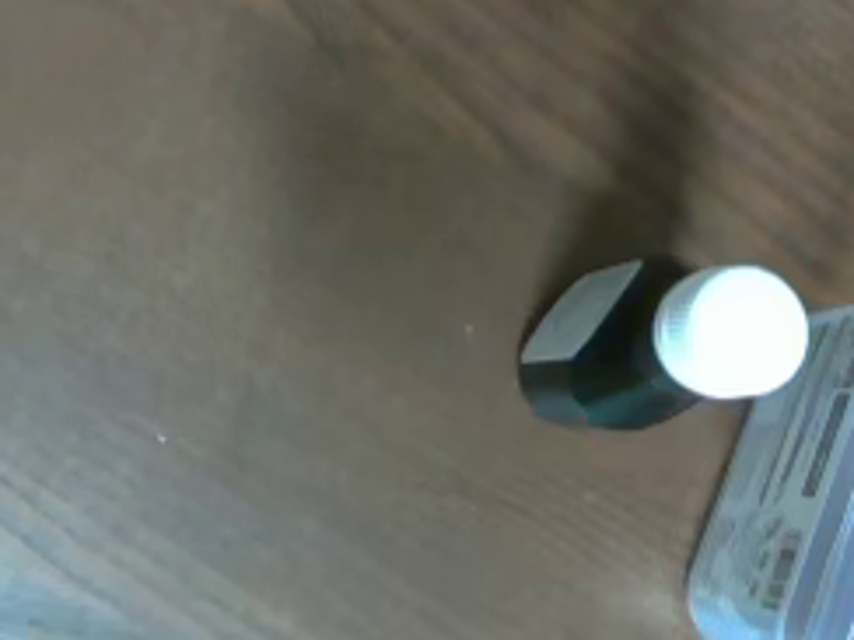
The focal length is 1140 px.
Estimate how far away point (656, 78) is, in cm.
38.7
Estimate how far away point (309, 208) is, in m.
0.36
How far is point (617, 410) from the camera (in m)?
0.31
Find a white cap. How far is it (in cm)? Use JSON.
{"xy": [733, 313], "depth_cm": 25.7}
